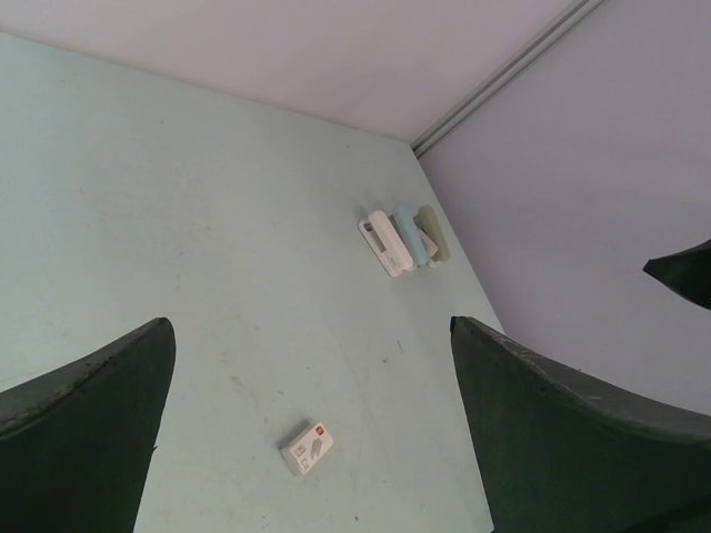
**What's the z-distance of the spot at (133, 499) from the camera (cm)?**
11.1 centimetres

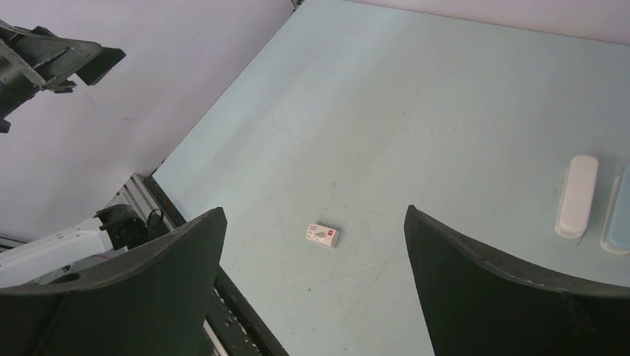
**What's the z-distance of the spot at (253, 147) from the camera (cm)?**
75.7 centimetres

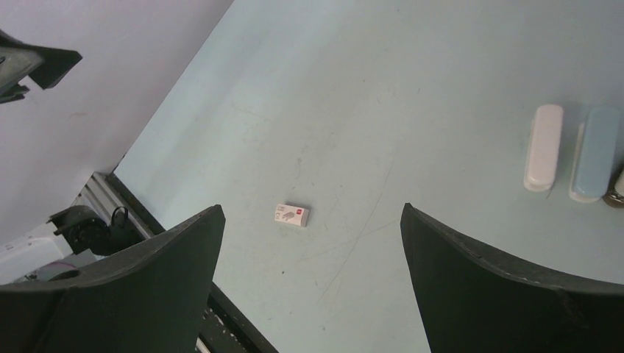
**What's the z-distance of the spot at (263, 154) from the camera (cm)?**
62.4 centimetres

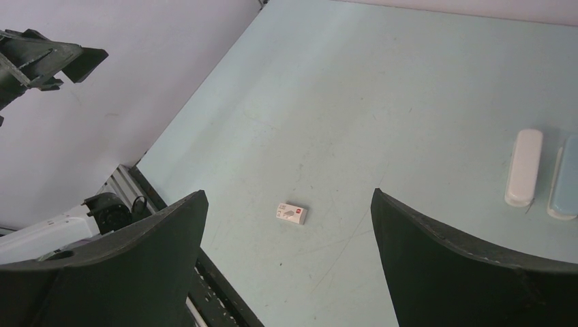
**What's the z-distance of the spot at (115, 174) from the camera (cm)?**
91.6 centimetres

